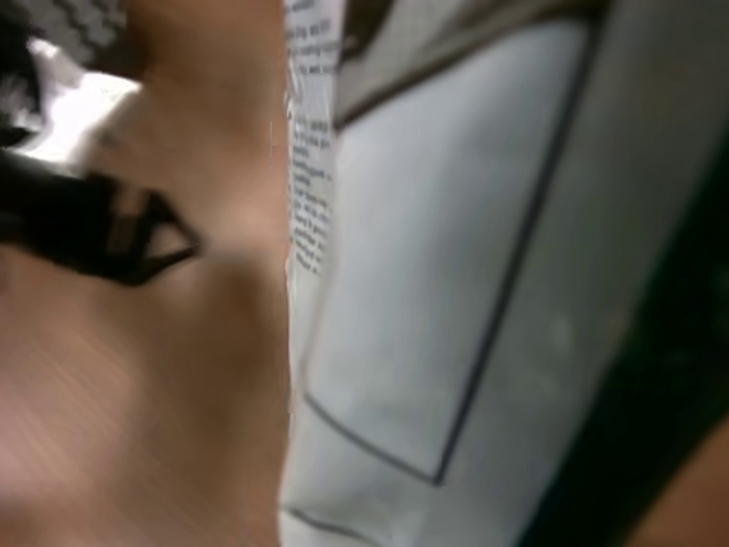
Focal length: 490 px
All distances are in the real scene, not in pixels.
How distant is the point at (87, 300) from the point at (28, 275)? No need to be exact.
6cm
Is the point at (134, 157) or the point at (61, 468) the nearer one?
the point at (61, 468)
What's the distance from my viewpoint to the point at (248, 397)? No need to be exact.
40cm
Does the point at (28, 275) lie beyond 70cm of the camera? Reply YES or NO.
NO
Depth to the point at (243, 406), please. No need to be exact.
39cm
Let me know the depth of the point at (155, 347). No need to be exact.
42cm
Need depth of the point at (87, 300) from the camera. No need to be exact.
44cm
